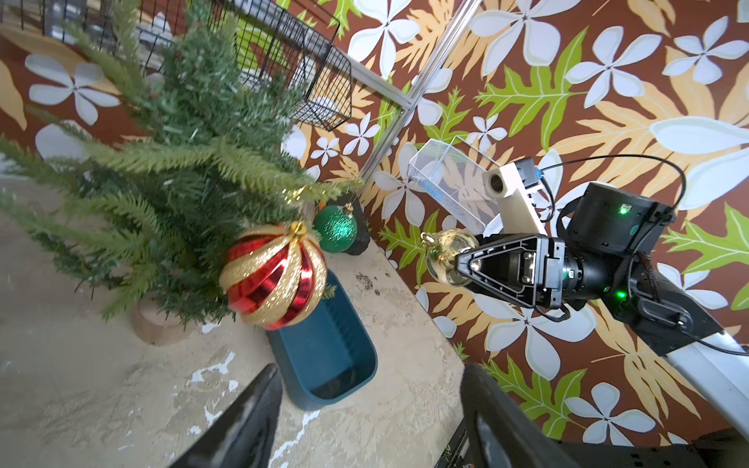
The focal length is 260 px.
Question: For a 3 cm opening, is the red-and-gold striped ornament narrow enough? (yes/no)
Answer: No

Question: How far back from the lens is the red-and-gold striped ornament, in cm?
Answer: Depth: 17.3 cm.

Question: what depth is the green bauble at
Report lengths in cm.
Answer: 31.7 cm from the camera.

